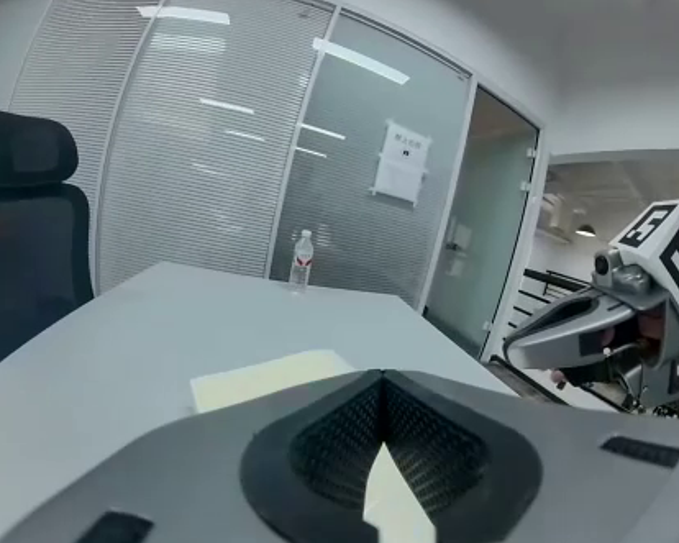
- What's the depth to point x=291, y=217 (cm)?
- 140.4 cm
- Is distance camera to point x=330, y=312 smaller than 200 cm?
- yes
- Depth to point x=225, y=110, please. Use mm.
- 1178 mm
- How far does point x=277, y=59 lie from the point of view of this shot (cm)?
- 114.6 cm
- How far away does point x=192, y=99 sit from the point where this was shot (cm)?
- 112.3 cm
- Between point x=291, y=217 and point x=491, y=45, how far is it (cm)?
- 213.6 cm
